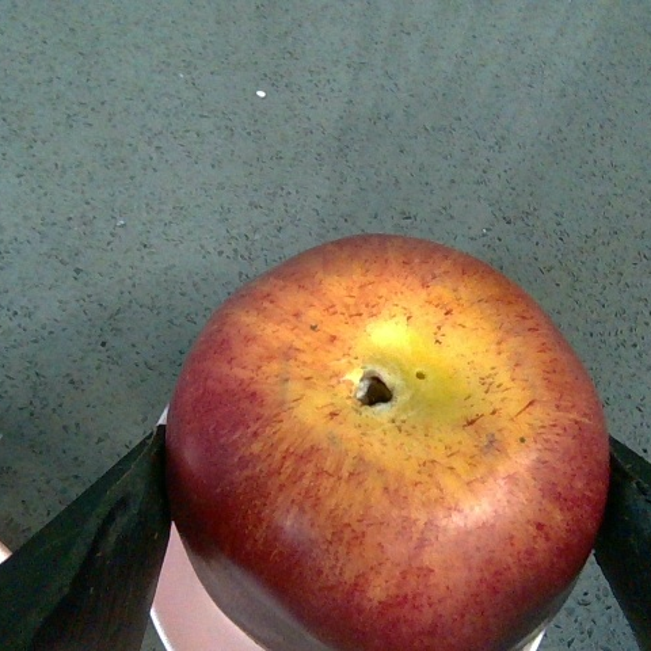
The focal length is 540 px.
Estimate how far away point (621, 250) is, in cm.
26.6
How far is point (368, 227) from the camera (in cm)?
25.2
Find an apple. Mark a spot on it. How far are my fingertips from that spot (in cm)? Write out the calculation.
Where the fingertips would meet: at (368, 447), depth ≈ 10.2 cm
Apple: at (385, 441), depth ≈ 7.2 cm
Forward = object depth − fingertip depth = 7.2 − 10.2 = -3.0 cm
Right of the fingertips ≈ 0.0 cm
Down from the fingertips ≈ -0.7 cm
Distance = √(forward² + right² + down²) = √((-3.0)² + 0.0² + (-0.7)²) = 3.1 cm
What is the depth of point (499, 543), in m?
0.07
